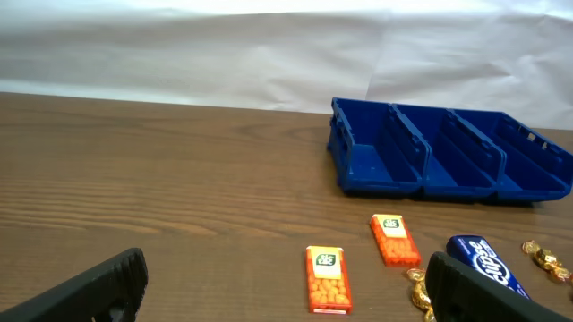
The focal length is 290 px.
**Would the blue tray located at column 410, row 155 be in the half of this photo touching the neighbouring image if the neighbour went on the left?
A) no B) yes**
A

**From the camera's perspective, should a hand pushing the gold candy located at column 416, row 274 sideways away from the gripper start on its left or right side?
A) left B) right**
A

**From the wrist camera's view, if the gripper slides left, is it moving away from or toward the blue pack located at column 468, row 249?
A) away from B) toward**
A

